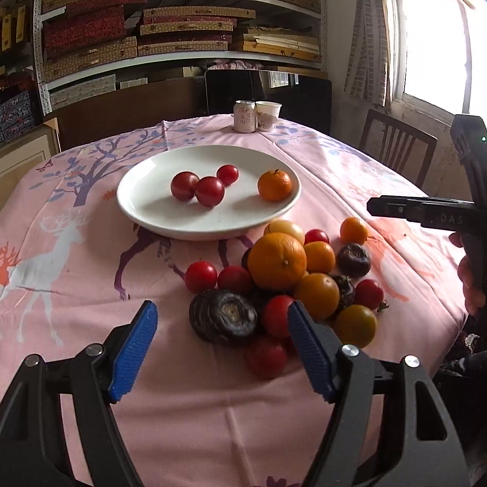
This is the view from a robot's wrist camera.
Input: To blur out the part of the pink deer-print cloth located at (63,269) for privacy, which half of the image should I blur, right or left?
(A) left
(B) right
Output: (A) left
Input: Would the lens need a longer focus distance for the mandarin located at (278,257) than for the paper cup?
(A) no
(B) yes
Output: (A) no
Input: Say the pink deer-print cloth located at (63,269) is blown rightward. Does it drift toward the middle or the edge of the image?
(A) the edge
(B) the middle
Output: (B) the middle
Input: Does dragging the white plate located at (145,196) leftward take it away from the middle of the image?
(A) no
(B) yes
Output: (B) yes
